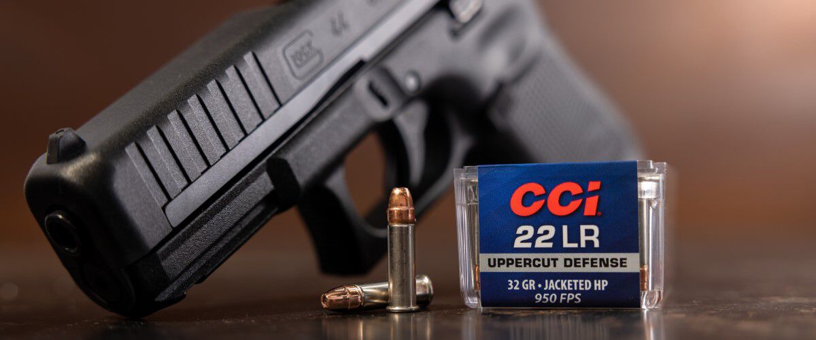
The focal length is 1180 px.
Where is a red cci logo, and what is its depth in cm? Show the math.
Position in the image: (555, 199)
Edges: (510, 200), (597, 197)
Span in the image = √((597 − 510)² + (200 − 197)²) = 87 px
Actual span ≈ 1.8 cm
Distance from the camera = focal length × actual span / span in the image = 1180 × 1.8 / 87 = 24.4 cm
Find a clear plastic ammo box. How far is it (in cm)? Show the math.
Position in the image: (644, 234)
Edges: (458, 234), (662, 230)
Span in the image = √((662 − 458)² + (234 − 230)²) = 204 px
Actual span ≈ 4.1 cm
Distance from the camera = focal length × actual span / span in the image = 1180 × 4.1 / 204 = 23.7 cm
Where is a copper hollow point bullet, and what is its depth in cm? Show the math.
Position in the image: (401, 253)
Edges: (400, 188), (401, 311)
Span in the image = √((401 − 400)² + (311 − 188)²) = 123 px
Actual span ≈ 2.6 cm
Distance from the camera = focal length × actual span / span in the image = 1180 × 2.6 / 123 = 24.9 cm
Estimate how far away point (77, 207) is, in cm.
22.5
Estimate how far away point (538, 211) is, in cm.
24.0
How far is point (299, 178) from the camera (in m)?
0.27
